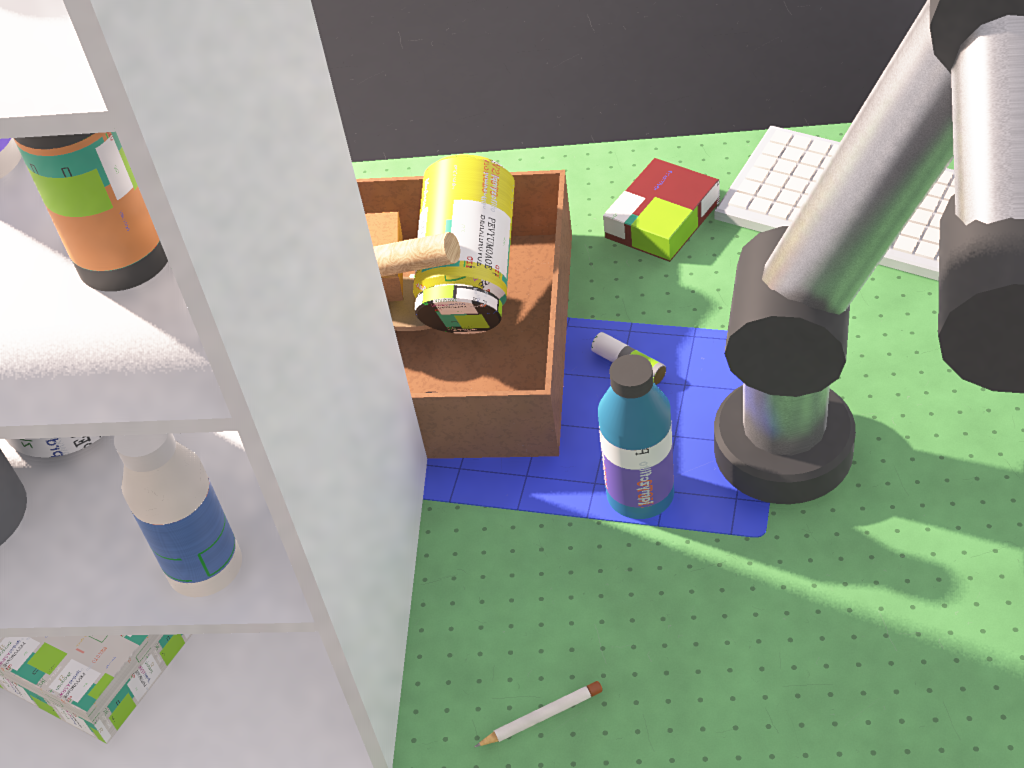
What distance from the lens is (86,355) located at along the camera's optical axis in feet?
2.345

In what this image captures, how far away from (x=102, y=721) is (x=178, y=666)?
0.070 meters

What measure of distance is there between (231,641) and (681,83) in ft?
6.217

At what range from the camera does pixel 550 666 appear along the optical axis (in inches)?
39.17

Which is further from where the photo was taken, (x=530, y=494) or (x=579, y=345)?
(x=579, y=345)

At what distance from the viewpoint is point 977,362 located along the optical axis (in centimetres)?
72.8

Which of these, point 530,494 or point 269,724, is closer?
point 269,724

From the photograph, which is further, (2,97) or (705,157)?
(705,157)

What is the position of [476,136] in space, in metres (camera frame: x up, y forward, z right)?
(0.464, 2.645, -0.067)

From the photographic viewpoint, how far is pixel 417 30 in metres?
2.898

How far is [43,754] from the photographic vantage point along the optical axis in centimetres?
98.1

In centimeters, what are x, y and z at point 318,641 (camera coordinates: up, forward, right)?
(-18.5, 101.7, -13.9)

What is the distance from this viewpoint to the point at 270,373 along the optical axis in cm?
70.6

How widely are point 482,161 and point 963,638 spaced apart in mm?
521

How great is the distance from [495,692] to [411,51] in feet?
6.803

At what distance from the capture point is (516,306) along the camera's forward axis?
1.230 m

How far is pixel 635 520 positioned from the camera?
1.068 m
